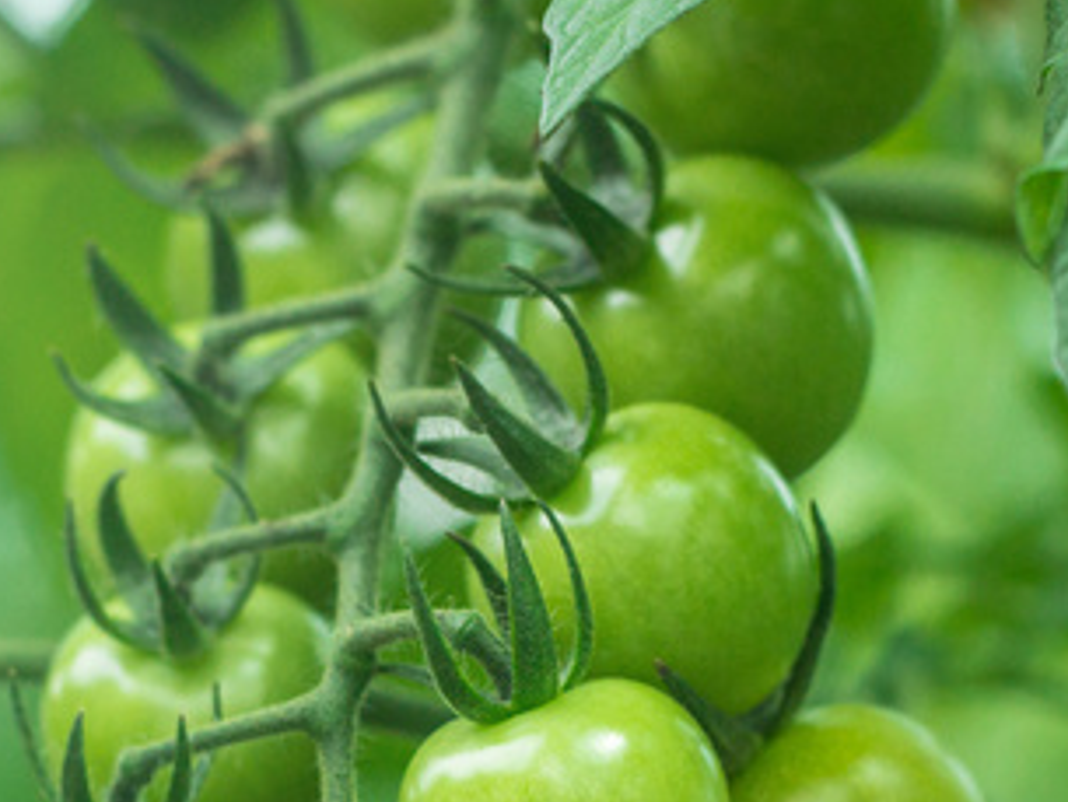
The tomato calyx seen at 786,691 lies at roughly 0.23 m from the camera.
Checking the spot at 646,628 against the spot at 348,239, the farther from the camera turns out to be the spot at 348,239.
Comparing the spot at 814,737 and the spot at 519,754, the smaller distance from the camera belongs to the spot at 519,754.
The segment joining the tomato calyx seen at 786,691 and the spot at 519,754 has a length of 0.04 m.
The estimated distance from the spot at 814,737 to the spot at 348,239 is 0.06 m.
